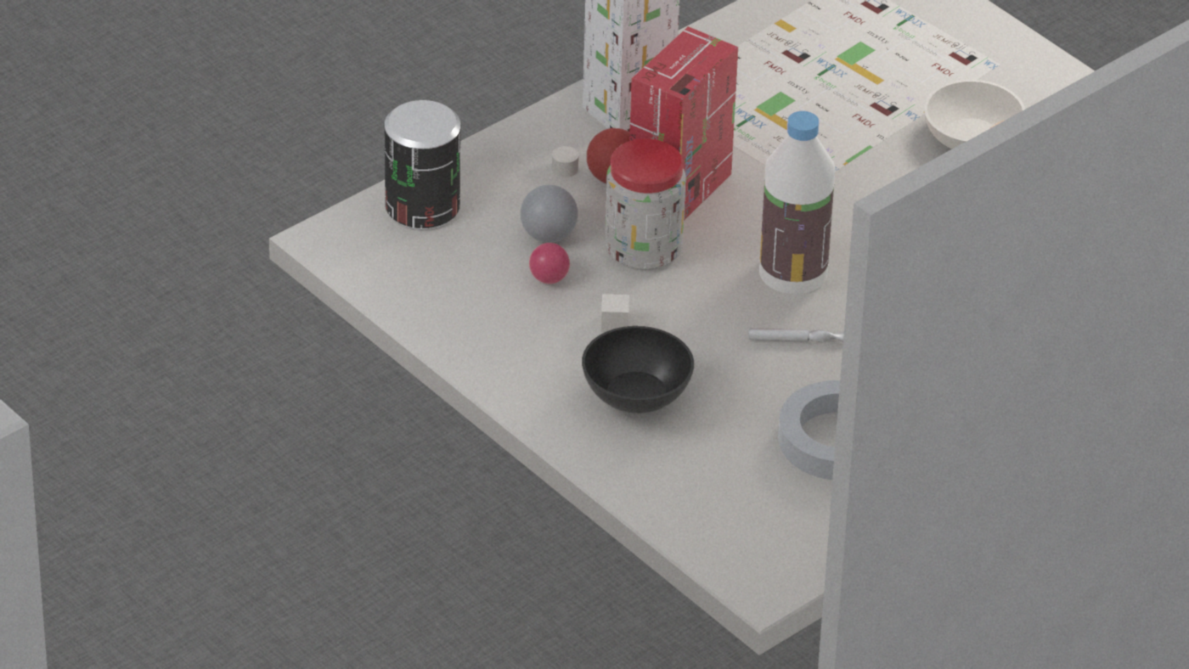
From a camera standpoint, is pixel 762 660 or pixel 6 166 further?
pixel 6 166

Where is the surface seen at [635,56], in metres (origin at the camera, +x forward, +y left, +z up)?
(4.629, -0.041, 0.277)

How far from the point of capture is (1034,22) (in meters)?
5.867

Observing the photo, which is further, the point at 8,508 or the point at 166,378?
the point at 166,378

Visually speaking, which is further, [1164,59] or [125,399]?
[125,399]

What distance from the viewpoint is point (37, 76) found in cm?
573.5

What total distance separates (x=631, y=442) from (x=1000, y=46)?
2.405ft

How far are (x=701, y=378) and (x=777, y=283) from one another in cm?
15.1

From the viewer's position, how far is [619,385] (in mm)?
4395

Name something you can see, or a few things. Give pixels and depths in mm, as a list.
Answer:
- box [690, 108]: 4499 mm
- bowl [638, 368]: 4410 mm

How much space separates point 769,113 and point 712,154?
0.157 metres

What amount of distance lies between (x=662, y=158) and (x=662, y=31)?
198 millimetres

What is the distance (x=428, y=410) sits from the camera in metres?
5.284

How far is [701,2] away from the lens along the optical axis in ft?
19.298

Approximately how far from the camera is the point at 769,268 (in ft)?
14.773

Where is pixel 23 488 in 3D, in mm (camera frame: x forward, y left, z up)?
(3453, 424, -115)

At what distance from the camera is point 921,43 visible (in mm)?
4817

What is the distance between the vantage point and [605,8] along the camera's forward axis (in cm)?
460.6
